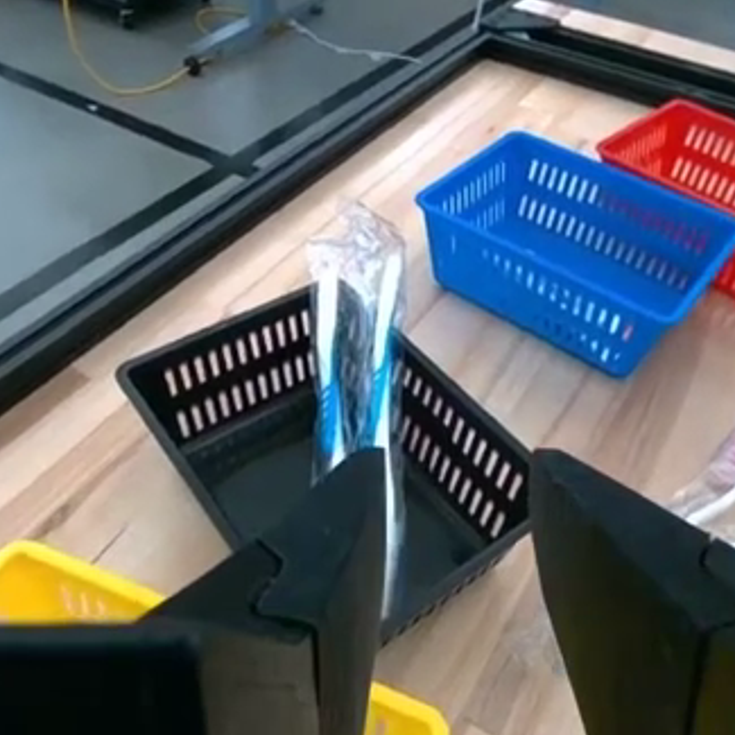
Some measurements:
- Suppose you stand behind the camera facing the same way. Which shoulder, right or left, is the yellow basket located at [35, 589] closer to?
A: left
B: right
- A
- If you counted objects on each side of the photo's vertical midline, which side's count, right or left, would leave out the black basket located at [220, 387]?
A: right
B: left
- A
